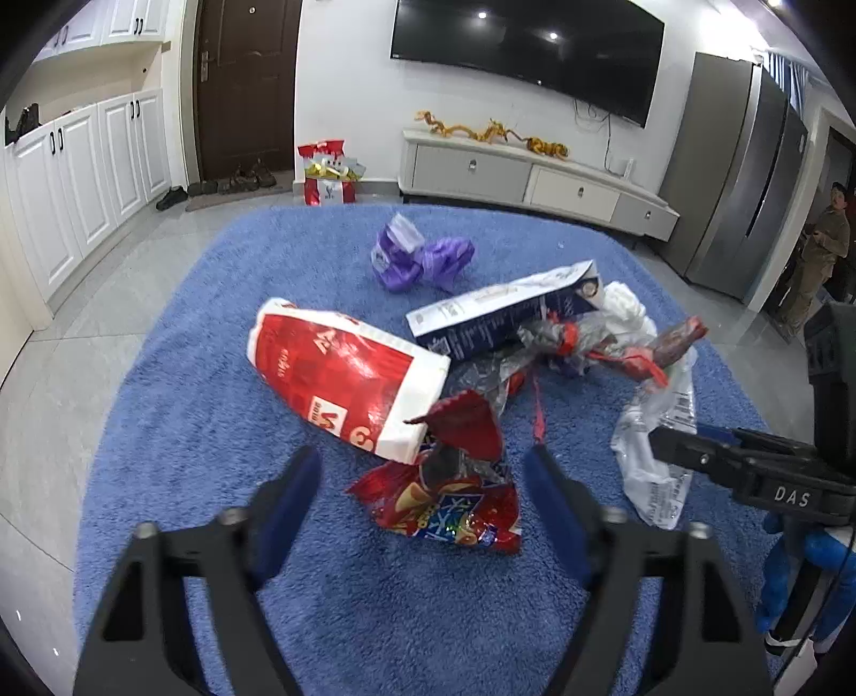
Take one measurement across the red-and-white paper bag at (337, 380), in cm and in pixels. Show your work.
True span ≈ 6.0 cm
Edge pixels: (318, 427), (363, 322)
Span in the image = √((363 − 318)² + (427 − 322)²) = 114 px
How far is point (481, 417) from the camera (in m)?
0.102
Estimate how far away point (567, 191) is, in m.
1.492
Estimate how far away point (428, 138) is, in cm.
127.9
